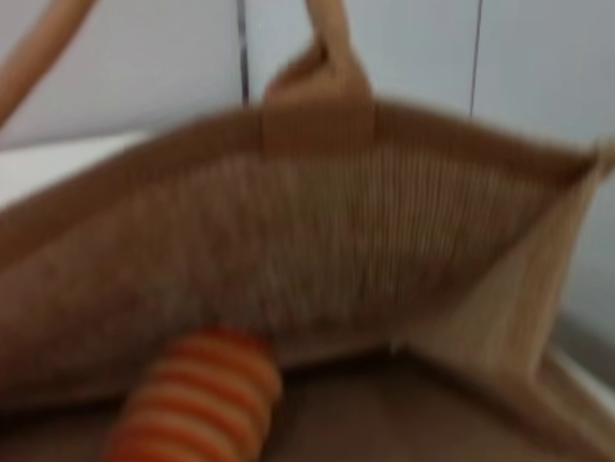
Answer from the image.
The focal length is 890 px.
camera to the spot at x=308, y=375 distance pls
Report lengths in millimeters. 499 mm.
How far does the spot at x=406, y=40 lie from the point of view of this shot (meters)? 0.684 m.
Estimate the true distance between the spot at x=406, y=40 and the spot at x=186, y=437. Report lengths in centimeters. 39.5 cm.
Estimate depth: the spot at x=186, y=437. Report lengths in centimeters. 39.7 cm.
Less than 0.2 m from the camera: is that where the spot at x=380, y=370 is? No.
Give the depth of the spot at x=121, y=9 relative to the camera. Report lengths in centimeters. 85.3 cm.
